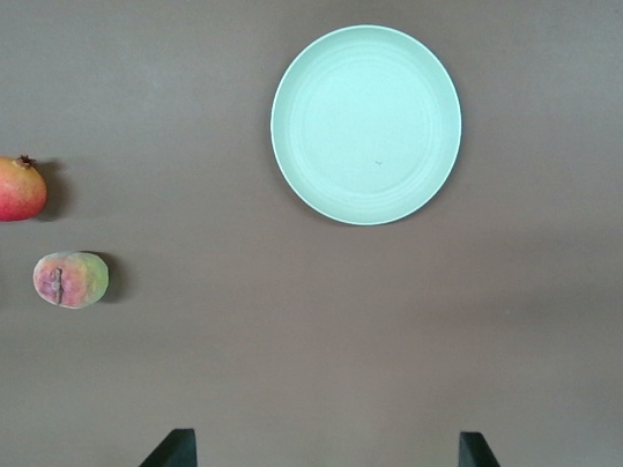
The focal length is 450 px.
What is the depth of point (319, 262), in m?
0.603
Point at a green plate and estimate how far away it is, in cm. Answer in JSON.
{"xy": [366, 110], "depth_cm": 54.2}
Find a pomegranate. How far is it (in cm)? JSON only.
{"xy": [17, 191], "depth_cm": 51.4}
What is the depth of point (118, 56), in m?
0.525
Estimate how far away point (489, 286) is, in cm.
61.4
